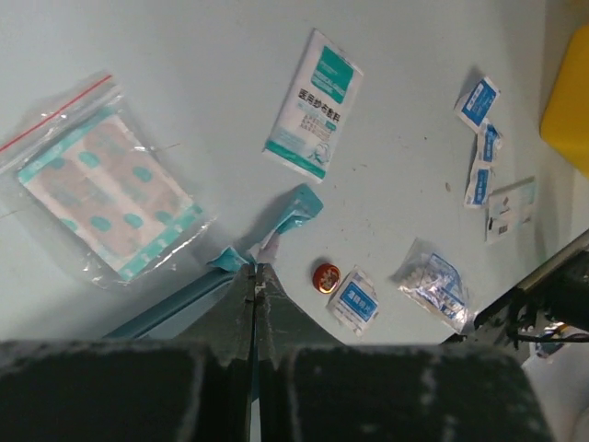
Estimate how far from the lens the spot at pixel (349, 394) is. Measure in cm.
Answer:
3.2 cm
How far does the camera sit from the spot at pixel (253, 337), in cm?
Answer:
8.3 cm
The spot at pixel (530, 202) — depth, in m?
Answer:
0.528 m
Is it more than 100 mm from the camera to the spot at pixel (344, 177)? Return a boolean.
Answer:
true
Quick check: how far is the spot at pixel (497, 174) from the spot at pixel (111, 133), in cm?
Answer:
42.3 cm
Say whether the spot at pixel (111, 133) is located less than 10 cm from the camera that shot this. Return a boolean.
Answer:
false
